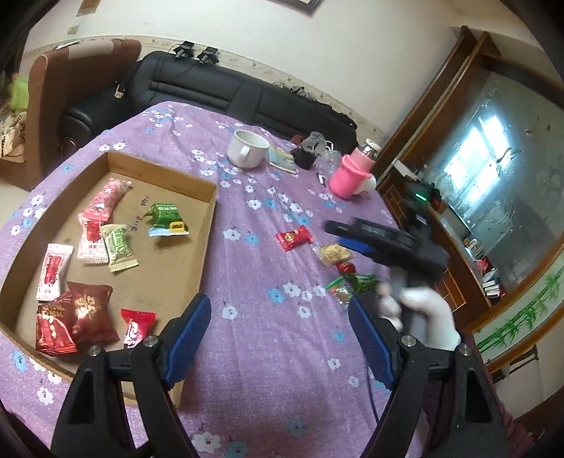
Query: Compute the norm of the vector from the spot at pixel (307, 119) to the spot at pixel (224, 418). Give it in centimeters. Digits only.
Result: 162.2
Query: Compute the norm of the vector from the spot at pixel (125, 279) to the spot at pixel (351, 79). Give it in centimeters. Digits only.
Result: 189.5
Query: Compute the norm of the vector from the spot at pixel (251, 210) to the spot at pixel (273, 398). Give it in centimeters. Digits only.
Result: 28.5
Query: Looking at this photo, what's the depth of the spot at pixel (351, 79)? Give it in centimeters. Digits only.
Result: 132.4
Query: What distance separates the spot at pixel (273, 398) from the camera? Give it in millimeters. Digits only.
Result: 180
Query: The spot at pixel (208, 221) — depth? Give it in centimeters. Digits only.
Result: 26.3
